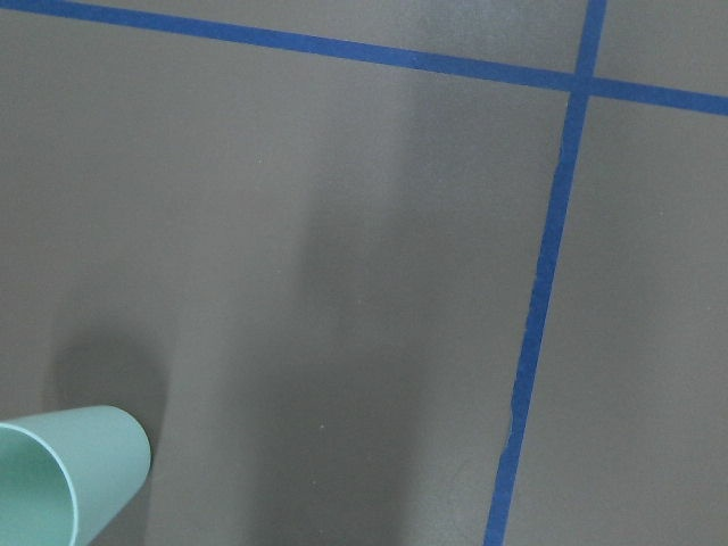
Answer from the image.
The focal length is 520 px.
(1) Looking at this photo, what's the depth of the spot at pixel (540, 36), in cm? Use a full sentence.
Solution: The estimated depth of the spot at pixel (540, 36) from the camera is 28.9 cm.
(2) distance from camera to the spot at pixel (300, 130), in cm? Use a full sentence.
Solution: The camera is separated from the spot at pixel (300, 130) by 30.2 cm.
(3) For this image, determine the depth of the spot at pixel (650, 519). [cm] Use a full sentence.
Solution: The distance between the lens and the spot at pixel (650, 519) is 27.8 cm.
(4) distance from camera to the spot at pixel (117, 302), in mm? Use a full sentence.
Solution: The spot at pixel (117, 302) sits 311 mm from the camera.
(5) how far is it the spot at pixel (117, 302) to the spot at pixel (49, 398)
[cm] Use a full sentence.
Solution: The segment joining the spot at pixel (117, 302) and the spot at pixel (49, 398) has a length of 7.2 cm.
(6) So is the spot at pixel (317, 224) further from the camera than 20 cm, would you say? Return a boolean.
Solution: True
